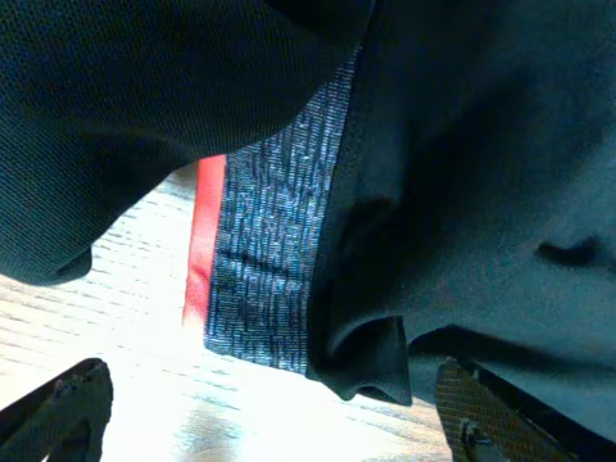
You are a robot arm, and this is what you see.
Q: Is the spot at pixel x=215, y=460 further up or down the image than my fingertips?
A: down
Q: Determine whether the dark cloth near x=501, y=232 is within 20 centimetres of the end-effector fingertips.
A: yes
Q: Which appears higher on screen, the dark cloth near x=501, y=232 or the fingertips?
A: the dark cloth near x=501, y=232
